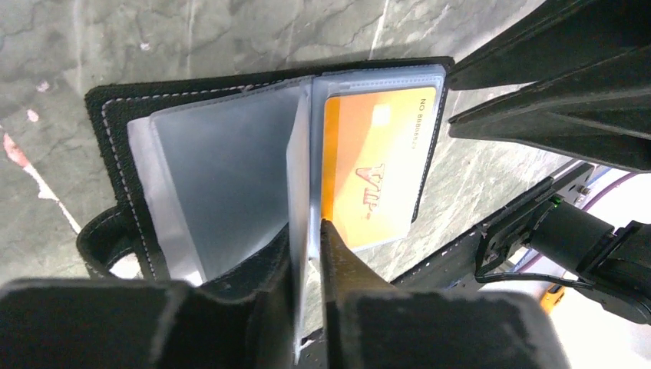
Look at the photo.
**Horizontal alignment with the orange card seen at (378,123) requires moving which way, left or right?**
Going by the photo, right.

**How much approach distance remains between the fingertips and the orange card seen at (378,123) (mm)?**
About 30 mm along the axis.

